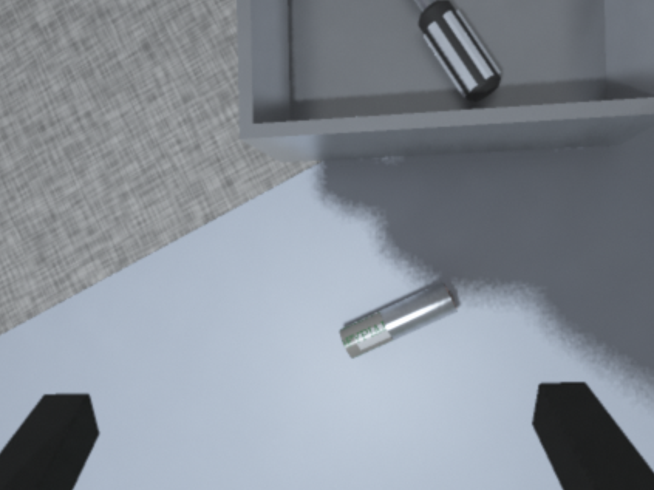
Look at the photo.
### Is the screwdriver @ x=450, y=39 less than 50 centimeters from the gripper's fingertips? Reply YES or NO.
YES

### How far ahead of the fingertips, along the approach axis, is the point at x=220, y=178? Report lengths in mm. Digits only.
252

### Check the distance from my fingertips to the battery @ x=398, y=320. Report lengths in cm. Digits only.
21.1

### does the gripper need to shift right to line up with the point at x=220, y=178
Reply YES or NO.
NO

